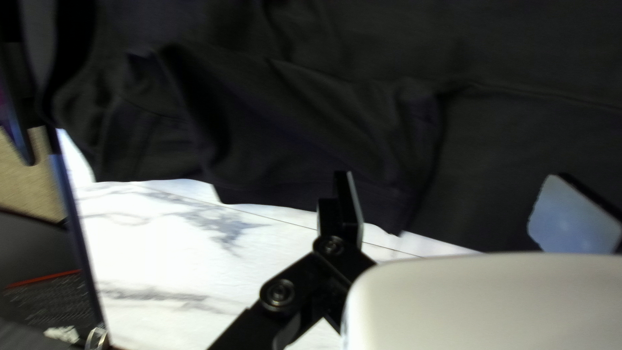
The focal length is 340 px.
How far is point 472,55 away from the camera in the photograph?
20.3cm

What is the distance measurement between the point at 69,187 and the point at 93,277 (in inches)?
4.99

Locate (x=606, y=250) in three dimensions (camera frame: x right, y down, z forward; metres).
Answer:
(0.100, 0.024, 0.111)

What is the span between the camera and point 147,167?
253mm

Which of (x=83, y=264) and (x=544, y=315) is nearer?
(x=544, y=315)

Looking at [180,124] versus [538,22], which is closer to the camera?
[538,22]

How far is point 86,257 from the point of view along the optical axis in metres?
0.39

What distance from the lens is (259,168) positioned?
0.25m

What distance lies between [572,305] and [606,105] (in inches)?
7.65

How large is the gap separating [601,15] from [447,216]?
5.74 inches

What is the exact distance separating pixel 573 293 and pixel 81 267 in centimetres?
46.1

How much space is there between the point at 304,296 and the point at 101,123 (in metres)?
0.21

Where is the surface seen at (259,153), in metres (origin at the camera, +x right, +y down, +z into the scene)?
(-0.029, -0.017, 0.241)

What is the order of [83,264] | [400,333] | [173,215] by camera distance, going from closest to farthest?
[400,333], [173,215], [83,264]

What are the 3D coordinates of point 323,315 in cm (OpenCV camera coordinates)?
(0.7, 4.3, 10.7)

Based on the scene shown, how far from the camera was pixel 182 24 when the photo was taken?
20.8 centimetres

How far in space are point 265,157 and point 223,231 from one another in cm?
10.6

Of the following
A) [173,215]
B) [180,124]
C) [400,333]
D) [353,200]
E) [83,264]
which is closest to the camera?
[400,333]

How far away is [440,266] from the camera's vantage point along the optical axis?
0.08 metres

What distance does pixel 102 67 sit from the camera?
0.784 feet

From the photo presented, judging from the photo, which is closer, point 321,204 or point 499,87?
point 321,204

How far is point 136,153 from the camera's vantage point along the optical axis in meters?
0.25

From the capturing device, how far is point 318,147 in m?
0.23
